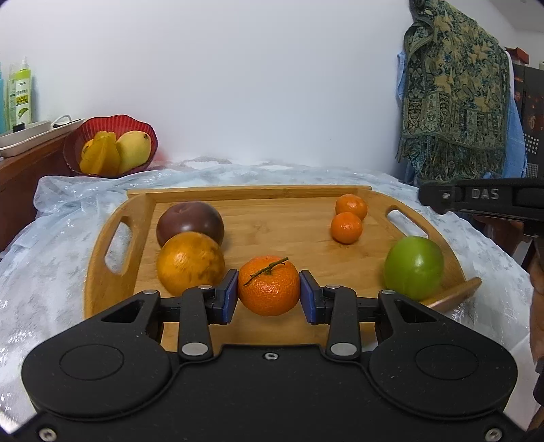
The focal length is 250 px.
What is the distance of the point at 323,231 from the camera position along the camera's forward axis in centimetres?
30.6

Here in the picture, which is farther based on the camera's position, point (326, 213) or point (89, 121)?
point (89, 121)

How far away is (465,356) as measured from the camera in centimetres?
4.5

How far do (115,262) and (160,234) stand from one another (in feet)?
0.20

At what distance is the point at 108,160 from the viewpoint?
391mm

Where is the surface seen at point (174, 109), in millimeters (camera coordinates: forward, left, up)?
(584, 250, 271)

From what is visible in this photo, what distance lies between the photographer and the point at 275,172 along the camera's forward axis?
538 millimetres

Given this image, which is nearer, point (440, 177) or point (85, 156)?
point (85, 156)

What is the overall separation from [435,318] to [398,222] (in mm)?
333

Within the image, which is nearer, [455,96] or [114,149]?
[114,149]

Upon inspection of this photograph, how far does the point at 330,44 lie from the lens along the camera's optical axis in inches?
22.66

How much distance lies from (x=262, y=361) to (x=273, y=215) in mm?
276

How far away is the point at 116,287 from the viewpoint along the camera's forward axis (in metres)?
0.17

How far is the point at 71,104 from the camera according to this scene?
1.618 feet

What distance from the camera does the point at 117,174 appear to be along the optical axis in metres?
0.42

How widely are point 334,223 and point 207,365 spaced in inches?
9.68

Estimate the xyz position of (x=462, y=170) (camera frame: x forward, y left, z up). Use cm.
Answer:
(65.9, -63.9, 14.4)

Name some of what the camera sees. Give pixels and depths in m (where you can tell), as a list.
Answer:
- large russet orange [190,264]: 0.167 m
- dark purple fruit [189,218]: 0.219 m
- silvery tablecloth [44,258]
- green apple [413,267]: 0.181 m
- stemmed mandarin [269,286]: 0.133 m
